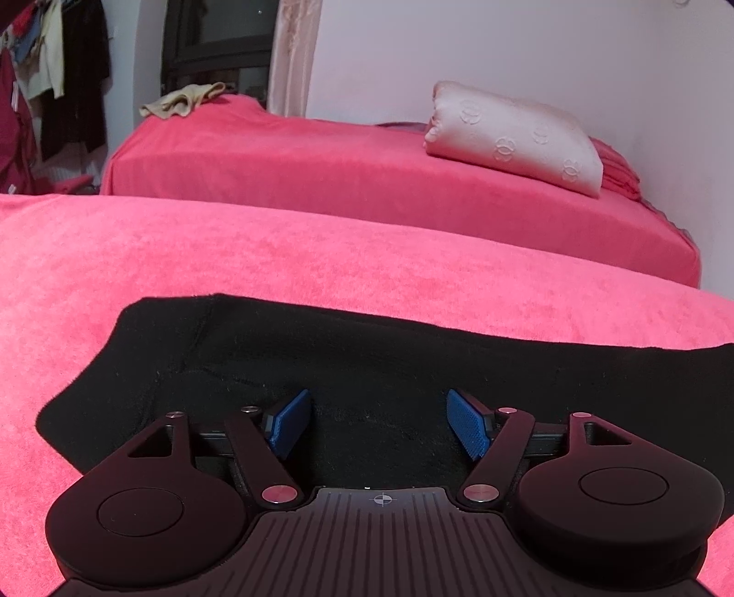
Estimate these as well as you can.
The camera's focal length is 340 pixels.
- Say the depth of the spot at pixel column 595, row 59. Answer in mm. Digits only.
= 870
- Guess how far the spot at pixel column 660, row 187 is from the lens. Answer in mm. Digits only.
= 890
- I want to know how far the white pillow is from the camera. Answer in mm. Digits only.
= 693
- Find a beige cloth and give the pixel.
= column 184, row 101
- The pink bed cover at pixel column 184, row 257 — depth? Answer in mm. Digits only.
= 245
